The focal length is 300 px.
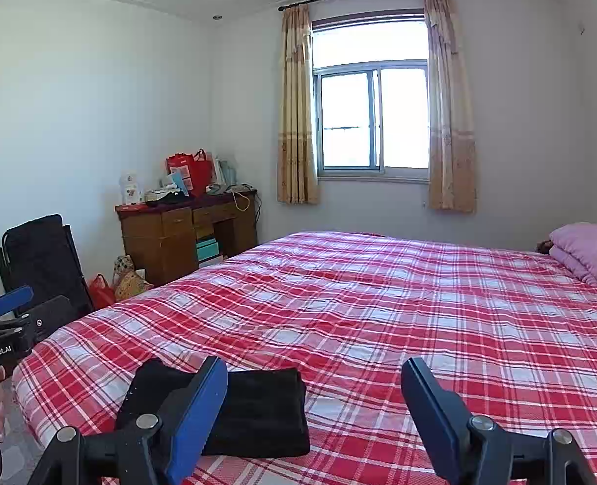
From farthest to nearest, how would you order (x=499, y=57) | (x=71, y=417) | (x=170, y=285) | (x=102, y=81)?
(x=102, y=81) → (x=499, y=57) → (x=170, y=285) → (x=71, y=417)

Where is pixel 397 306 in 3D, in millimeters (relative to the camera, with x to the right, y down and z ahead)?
(255, 161, 737)

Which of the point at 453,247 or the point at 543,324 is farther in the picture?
the point at 453,247

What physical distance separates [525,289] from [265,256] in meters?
0.998

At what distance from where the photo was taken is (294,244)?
1439 millimetres

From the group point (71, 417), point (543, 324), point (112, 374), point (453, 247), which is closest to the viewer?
point (71, 417)

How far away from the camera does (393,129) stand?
2298mm

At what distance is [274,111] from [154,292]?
2298 millimetres

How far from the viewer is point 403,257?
3.819 feet

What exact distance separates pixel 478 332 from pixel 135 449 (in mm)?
692

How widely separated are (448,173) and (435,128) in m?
0.358

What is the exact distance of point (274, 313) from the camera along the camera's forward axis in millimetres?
727

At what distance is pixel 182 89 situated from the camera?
8.485 feet

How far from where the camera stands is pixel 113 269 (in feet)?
6.910

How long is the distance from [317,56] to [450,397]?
2.962 metres

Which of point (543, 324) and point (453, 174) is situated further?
point (453, 174)

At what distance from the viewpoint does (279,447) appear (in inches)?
12.31

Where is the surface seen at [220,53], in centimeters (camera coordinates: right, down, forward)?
(-87.7, -212.9, 280.3)

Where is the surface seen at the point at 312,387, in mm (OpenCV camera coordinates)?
(21, 235, 451)

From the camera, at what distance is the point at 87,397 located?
14.86 inches

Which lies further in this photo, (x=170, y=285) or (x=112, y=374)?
(x=170, y=285)

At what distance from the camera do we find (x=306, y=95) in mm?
2407

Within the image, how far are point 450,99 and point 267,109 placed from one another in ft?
5.374
